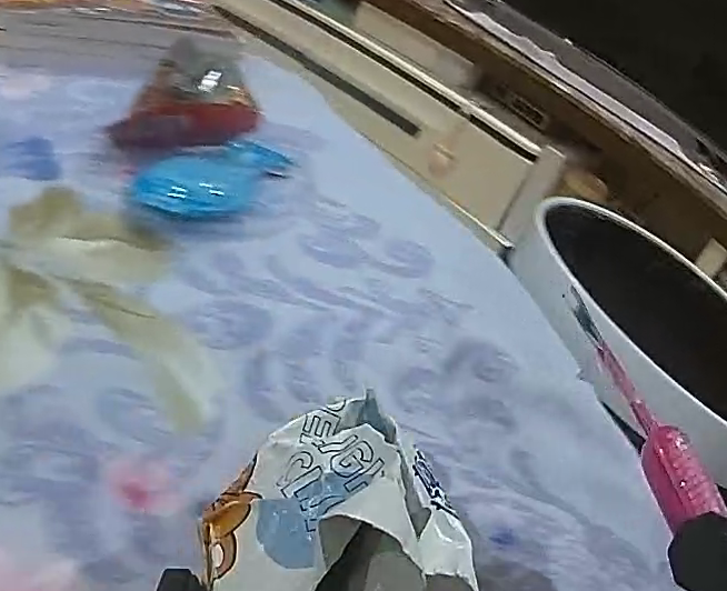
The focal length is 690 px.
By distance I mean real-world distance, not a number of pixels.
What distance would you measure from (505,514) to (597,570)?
3.8 centimetres

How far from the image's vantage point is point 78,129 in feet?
0.960

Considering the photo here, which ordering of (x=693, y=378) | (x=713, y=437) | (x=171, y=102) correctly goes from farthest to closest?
(x=693, y=378), (x=171, y=102), (x=713, y=437)

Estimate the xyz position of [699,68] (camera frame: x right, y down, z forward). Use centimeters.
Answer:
(69.6, -48.6, 123.9)

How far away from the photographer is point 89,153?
27.7 centimetres

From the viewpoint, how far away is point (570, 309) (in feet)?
0.992

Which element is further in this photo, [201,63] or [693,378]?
[693,378]

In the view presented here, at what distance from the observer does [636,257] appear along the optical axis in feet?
1.432

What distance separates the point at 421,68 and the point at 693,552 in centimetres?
143.5

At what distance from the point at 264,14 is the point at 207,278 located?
5.167 ft

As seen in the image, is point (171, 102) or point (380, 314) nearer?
point (380, 314)

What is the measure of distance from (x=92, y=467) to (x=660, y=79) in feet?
4.713

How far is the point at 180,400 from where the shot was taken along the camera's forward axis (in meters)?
0.185

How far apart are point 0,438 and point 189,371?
0.200ft

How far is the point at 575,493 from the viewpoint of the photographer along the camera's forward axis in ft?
0.748

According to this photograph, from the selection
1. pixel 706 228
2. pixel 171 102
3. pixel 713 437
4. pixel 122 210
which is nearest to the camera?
pixel 122 210

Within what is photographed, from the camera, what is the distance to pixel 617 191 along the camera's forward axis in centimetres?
135.1

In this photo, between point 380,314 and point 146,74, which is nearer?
point 380,314

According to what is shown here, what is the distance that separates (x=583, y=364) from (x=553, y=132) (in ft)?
3.951

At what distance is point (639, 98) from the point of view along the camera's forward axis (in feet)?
4.385

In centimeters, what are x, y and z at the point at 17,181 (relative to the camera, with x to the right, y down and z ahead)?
(-13.0, -4.8, 23.7)

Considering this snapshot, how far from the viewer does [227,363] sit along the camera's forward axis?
20.5 cm

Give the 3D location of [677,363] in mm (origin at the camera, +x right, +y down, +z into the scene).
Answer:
(219, 39, 439)
